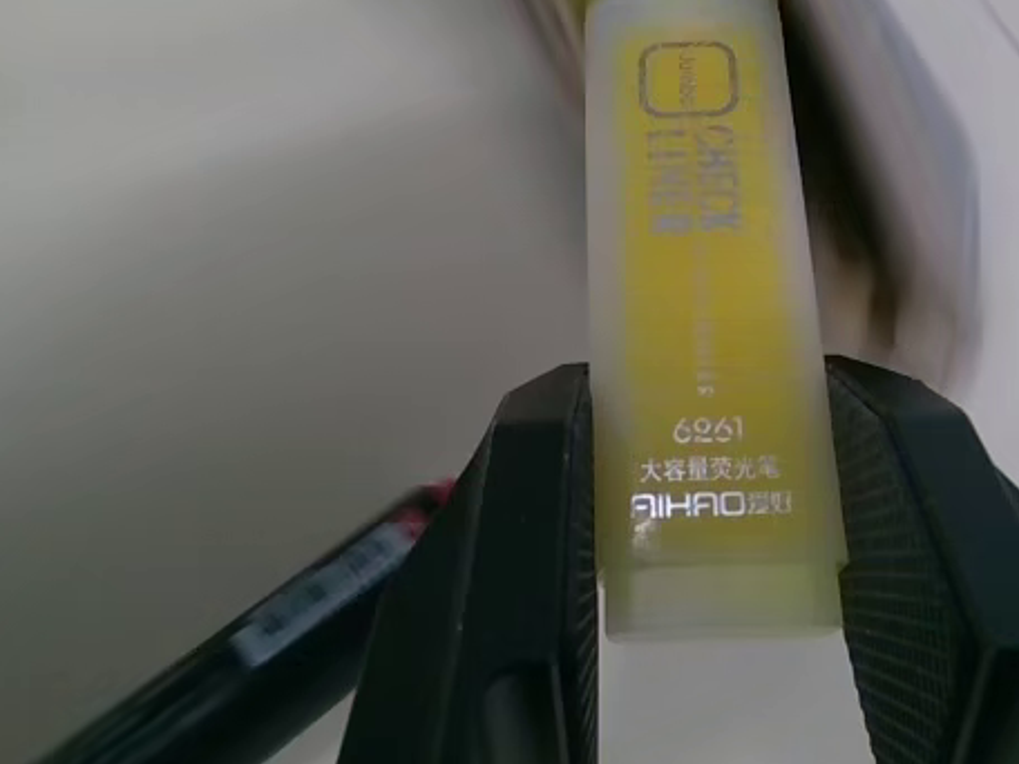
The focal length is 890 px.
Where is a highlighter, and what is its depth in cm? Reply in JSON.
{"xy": [718, 483], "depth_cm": 8.4}
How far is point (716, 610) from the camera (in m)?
0.082
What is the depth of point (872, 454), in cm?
7.7
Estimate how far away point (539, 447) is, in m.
0.077
